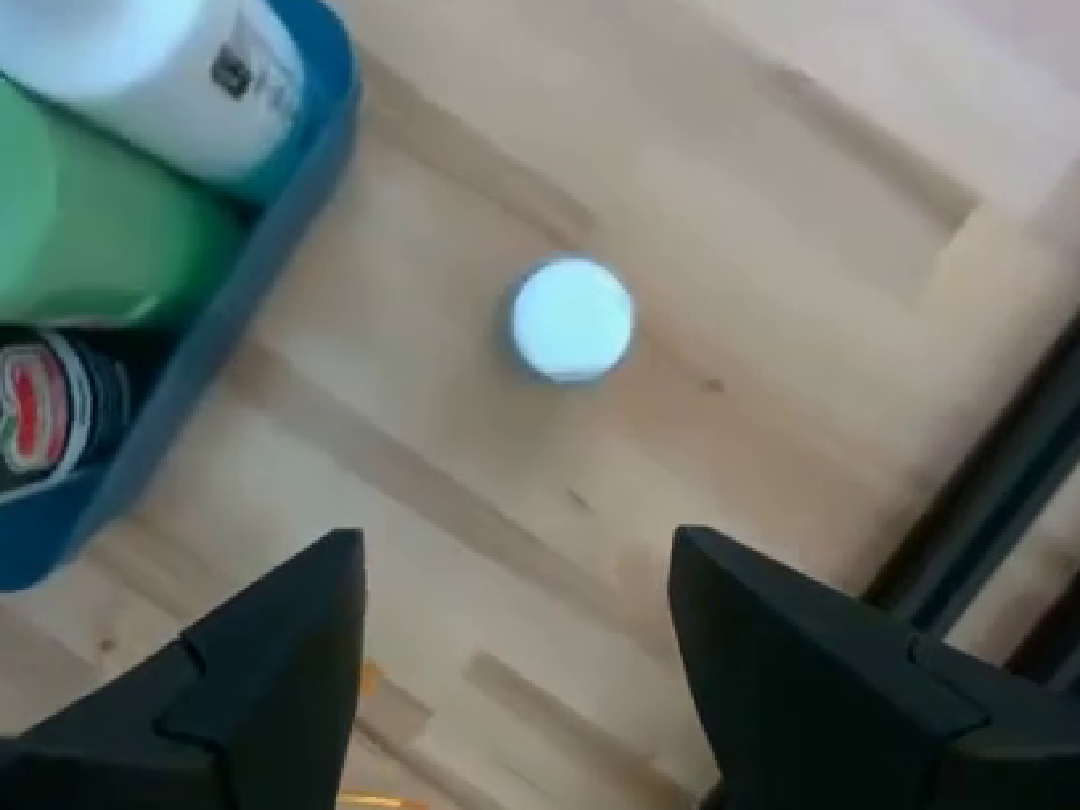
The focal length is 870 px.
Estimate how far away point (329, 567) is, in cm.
9.2
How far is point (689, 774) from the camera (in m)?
0.301
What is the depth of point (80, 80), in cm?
15.5
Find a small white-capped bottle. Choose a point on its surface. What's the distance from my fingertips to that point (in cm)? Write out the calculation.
Where the fingertips would meet: pixel (540, 570), depth ~ 10.9 cm
Small white-capped bottle: pixel (567, 318), depth ~ 19.4 cm
Ahead = object depth - fingertip depth = 19.4 - 10.9 = 8.5 cm
Right of the fingertips ~ 1.4 cm
Down from the fingertips ~ -4.2 cm
Straight-line distance = sqrt(ahead**2 + right**2 + down**2) = sqrt(8.5**2 + 1.4**2 + (-4.2)**2) = 9.6 cm
